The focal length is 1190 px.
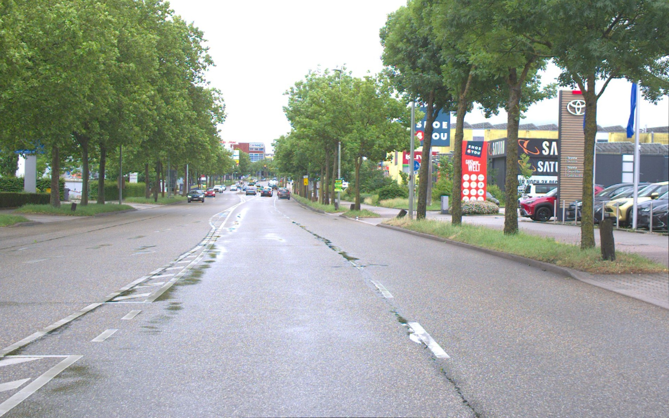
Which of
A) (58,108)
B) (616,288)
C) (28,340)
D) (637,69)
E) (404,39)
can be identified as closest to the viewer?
(28,340)

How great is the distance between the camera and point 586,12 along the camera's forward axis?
18858mm

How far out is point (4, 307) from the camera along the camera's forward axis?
48.5 feet

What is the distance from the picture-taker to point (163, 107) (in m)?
72.6

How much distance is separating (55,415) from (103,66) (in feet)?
152

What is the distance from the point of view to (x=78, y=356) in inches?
414

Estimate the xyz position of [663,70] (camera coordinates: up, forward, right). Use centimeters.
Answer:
(251, 2242, 622)

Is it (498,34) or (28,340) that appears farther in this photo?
(498,34)

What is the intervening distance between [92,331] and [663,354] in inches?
227

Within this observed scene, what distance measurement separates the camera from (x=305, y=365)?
33.0 feet

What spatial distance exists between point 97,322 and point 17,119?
43.4 m

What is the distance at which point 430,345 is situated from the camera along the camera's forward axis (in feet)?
38.2

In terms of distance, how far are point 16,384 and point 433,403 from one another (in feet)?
10.4

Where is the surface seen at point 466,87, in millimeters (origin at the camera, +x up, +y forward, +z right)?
(3738, 38204, 4284)

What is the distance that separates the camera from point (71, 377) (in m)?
9.20

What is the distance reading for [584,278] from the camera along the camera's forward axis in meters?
19.3

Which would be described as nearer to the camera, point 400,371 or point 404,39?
point 400,371

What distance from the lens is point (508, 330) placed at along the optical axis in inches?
499

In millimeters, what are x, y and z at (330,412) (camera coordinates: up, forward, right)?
(-1389, 8032, -14)

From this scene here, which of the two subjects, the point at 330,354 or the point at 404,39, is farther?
the point at 404,39

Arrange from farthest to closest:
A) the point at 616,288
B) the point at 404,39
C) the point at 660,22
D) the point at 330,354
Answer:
the point at 404,39, the point at 660,22, the point at 616,288, the point at 330,354

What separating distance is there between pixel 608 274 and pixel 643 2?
436cm

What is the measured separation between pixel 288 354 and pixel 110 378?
200 centimetres
